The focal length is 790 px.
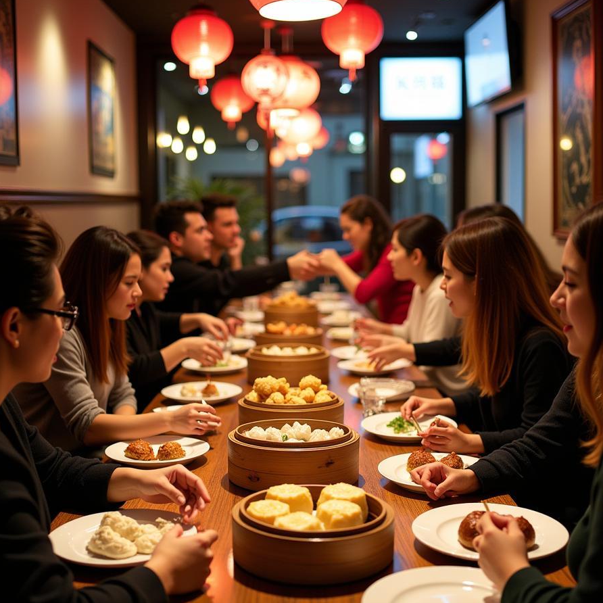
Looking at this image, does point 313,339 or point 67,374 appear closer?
point 67,374

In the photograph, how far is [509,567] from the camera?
122 cm

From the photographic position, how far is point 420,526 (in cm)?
153

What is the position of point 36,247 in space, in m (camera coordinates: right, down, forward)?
(-0.42, -0.09, 1.25)

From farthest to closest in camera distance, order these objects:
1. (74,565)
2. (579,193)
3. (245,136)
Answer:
(245,136) > (579,193) > (74,565)

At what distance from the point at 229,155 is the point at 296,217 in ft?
6.63

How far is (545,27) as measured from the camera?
580 centimetres

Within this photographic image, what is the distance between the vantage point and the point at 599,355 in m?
1.23

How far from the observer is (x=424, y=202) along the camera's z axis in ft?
28.7

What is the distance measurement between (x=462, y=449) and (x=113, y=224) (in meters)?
5.28

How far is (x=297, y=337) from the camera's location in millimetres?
3533

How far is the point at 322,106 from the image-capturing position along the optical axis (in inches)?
369

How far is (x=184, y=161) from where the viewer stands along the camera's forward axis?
10.3 m

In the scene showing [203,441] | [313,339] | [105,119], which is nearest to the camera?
[203,441]

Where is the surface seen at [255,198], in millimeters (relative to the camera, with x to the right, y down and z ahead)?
(-519, -1153, 8821)

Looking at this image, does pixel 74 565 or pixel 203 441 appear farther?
pixel 203 441

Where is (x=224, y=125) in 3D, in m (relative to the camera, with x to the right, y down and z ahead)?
(-0.97, -2.20, 9.86)

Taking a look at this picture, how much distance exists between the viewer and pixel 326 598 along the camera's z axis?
4.18 feet

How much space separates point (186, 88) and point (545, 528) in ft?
26.9

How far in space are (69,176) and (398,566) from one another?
4.67m

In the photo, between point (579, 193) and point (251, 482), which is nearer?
point (251, 482)

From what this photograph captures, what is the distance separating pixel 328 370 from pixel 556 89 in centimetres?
344

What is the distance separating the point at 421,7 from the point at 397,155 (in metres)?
1.93
